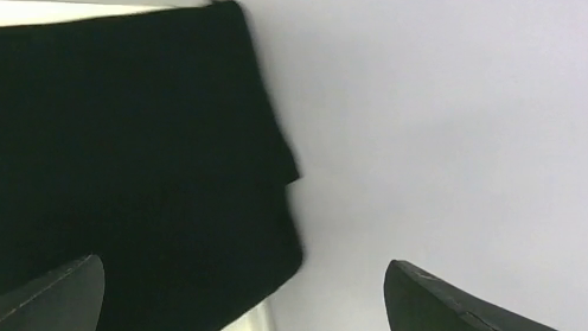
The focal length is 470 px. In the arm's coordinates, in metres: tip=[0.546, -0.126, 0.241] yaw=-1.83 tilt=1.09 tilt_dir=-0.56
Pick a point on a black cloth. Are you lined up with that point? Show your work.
Black cloth: at (116, 138)
Spot straight below the gripper: (105, 273)
Gap right in the image: about 0.002 m
Gap up in the image: about 0.094 m
Image right, in the arm's axes = (cos(yaw), sin(yaw)) = (cos(-1.83), sin(-1.83)) = (-0.256, -0.967)
Image up, in the arm's axes = (-sin(yaw), cos(yaw)) = (0.967, -0.256)
Move = gap right * image right + gap up * image up = 0.002 * (-0.256, -0.967) + 0.094 * (0.967, -0.256) = (0.090, -0.026) m
Target = tip + move = (0.546, -0.126) + (0.090, -0.026) = (0.636, -0.152) m
Length of the move = sqrt(0.090^2 + (-0.026)^2) = 0.094 m
Lined up (within 0.02 m)? 0.094 >= 0.02, so no
